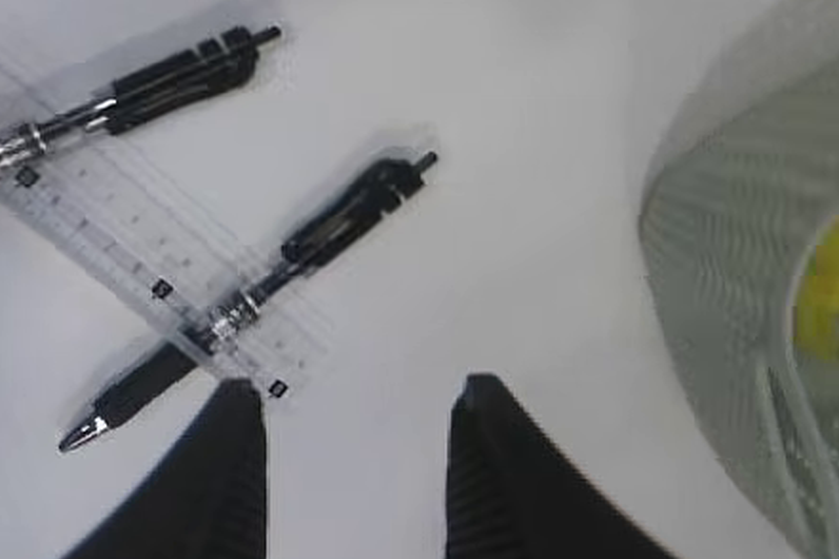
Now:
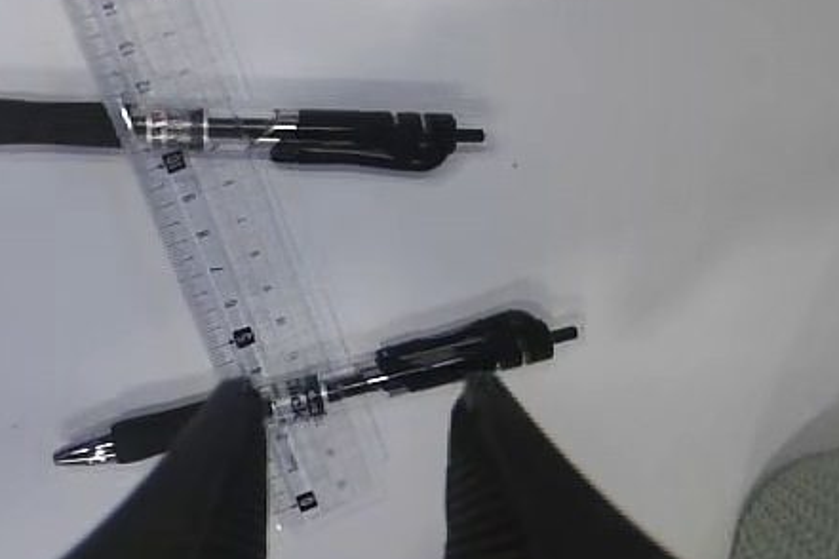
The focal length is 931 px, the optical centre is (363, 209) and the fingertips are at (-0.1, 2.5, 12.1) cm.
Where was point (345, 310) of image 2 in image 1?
[238, 225]
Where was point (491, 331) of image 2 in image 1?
[365, 189]
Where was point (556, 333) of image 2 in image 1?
[419, 165]
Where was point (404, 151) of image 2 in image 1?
[216, 77]
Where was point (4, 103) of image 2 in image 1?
out of view
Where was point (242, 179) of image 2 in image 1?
[91, 165]
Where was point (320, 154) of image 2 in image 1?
[148, 112]
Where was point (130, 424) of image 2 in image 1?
[108, 397]
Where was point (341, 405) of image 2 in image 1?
[270, 304]
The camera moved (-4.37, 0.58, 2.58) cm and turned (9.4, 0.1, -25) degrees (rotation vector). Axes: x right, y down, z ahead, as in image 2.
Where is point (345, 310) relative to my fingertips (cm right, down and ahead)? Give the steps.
Same point in image 1: (238, 225)
Lens distortion: small
Without the rotation = (238, 225) rotated by (-9.4, -0.1, 25) degrees = (207, 319)
Shift in x = 207 - 345 = -138 px
Pixels from centre = 207 - 363 = -156 px
Depth = (focal length * move right - pixels from centre * move ahead) / shift = (931 * (-4.37) - (-156) * 2.58) / (-138) = (-4068.47 - (-402.48)) / (-138) = -3665.99 / (-138) = 26.6 cm
Right of the camera = (x - centre x) * depth / focal length = (345 - 363) * 26.6 / 931 = -0.5 cm
Down from the camera = (y - centre y) * depth / focal length = (310 - 209) * 26.6 / 931 = 2.9 cm
Offset = (right, down, depth) - fingertips = (-0.5, 2.9, 26.6) - (-0.1, 2.5, 12.1) = (-0.4, 0.4, 14.5) cm
Is that point where the fingertips would close? no
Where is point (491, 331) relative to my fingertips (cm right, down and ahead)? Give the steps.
Same point in image 1: (365, 189)
Lens distortion: small
Without the rotation = (365, 189) rotated by (-9.4, -0.1, 25) degrees = (339, 340)
Shift in x = 339 - 491 = -152 px
Pixels from centre = 339 - 363 = -24 px
Depth = (focal length * move right - pixels from centre * move ahead) / shift = (931 * (-4.37) - (-24) * 2.58) / (-152) = (-4068.47 - (-61.92)) / (-152) = -4006.55 / (-152) = 26.4 cm
Right of the camera = (x - centre x) * depth / focal length = (491 - 363) * 26.4 / 931 = 3.6 cm
Down from the camera = (y - centre y) * depth / focal length = (331 - 209) * 26.4 / 931 = 3.5 cm
Offset = (right, down, depth) - fingertips = (3.6, 3.5, 26.4) - (-0.1, 2.5, 12.1) = (3.7, 1.0, 14.3) cm
Is that point where the fingertips would close? no
